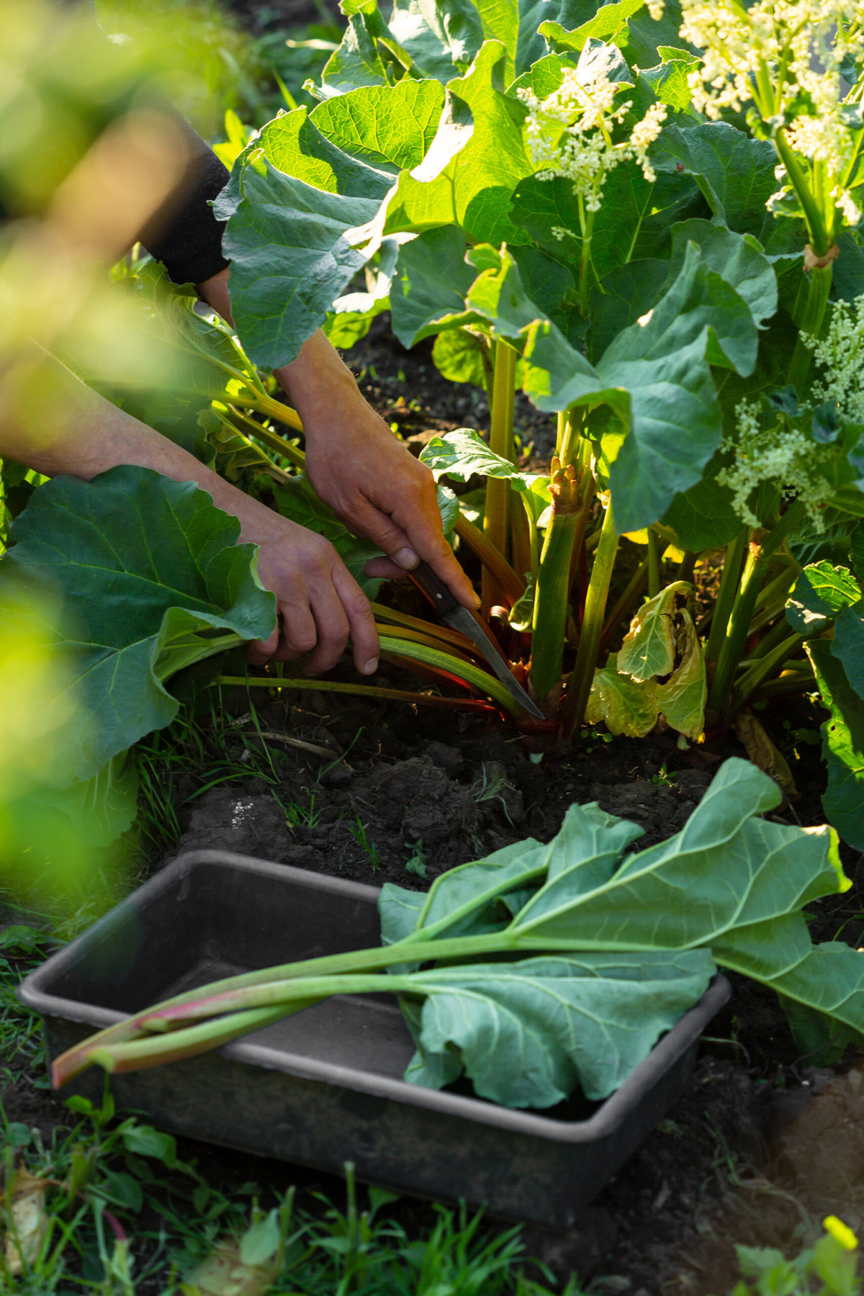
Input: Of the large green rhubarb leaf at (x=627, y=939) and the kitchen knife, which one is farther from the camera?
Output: The kitchen knife.
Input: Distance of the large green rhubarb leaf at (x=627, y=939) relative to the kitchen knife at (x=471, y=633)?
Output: 13 inches.
